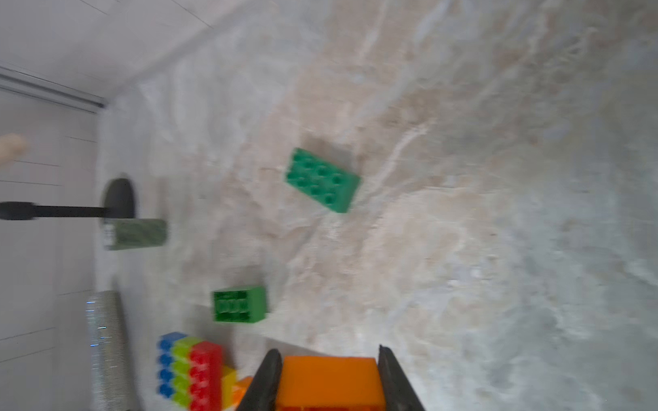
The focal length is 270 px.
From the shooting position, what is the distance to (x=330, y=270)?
261 millimetres

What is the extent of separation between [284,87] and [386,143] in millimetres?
143

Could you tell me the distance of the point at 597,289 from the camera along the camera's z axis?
158mm

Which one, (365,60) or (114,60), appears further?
(114,60)

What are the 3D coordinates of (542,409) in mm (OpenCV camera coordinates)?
(131, 116, 169)

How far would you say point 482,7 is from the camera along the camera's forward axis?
20.0 centimetres

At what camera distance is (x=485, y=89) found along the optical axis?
0.196 m

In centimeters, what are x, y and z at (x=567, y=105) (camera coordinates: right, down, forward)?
(14.7, -5.8, 17.0)

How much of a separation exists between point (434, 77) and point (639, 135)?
123mm

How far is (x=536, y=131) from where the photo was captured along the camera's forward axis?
17.8 centimetres

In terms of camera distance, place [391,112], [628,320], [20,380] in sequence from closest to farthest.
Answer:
[628,320] → [391,112] → [20,380]

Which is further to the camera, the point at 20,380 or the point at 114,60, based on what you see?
the point at 20,380

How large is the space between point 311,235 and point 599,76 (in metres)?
0.233

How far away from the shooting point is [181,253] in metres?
0.410

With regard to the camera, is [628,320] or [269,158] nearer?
[628,320]

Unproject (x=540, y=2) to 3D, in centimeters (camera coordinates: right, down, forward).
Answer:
(13.9, -12.4, 18.1)

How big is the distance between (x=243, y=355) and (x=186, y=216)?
208mm

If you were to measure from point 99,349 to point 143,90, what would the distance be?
43.3 centimetres

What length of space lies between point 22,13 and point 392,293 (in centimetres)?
55.3

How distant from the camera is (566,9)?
0.568ft

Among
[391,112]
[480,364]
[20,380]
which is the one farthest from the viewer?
[20,380]

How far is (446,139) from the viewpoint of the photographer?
0.685 ft

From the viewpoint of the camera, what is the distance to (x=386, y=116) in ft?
0.778
